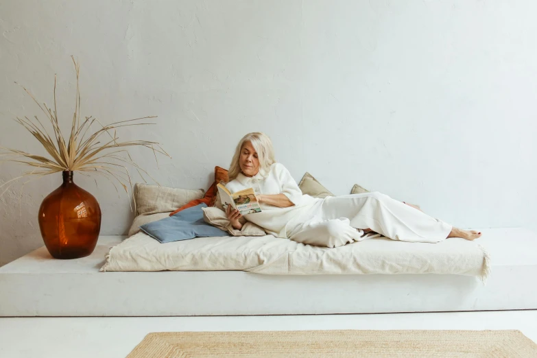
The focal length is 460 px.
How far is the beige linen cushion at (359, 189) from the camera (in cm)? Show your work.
Endpoints: (350, 192), (368, 190)
Real span ~ 14.8 cm
Apparent span = sqrt((368 - 350)**2 + (192 - 190)**2) = 18 px
Distance = focal length * real span / apparent span = 460 * 14.8 / 18 = 378.2 cm
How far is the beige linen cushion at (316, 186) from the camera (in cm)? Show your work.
Endpoints: (306, 172), (332, 196)
Real span ~ 28.5 cm
Apparent span = sqrt((332 - 306)**2 + (196 - 172)**2) = 35 px
Distance = focal length * real span / apparent span = 460 * 28.5 / 35 = 374.6 cm
